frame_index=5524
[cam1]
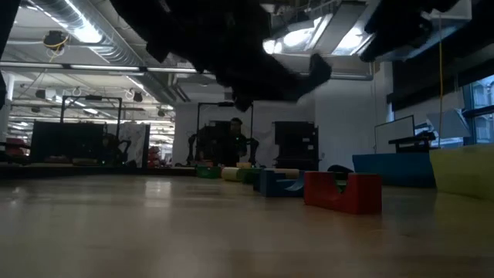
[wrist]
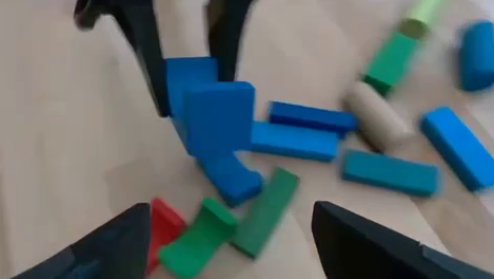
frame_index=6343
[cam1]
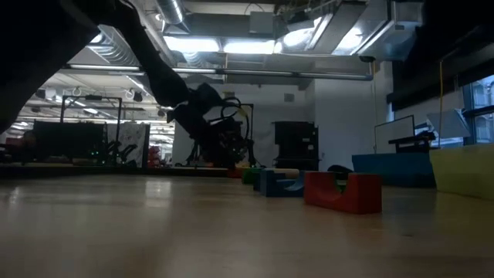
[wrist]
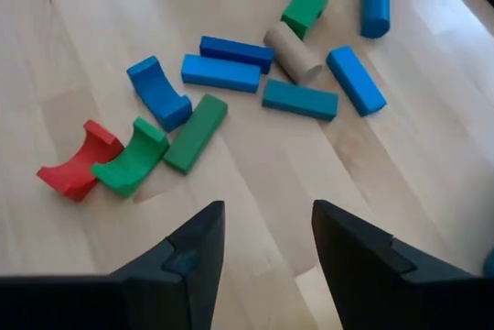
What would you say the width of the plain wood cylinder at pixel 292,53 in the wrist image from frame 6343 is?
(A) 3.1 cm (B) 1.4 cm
(A) 3.1 cm
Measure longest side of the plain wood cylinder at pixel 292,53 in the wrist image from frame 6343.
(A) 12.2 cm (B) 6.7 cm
(B) 6.7 cm
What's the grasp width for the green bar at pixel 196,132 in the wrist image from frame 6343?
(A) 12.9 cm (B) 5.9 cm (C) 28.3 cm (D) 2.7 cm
(D) 2.7 cm
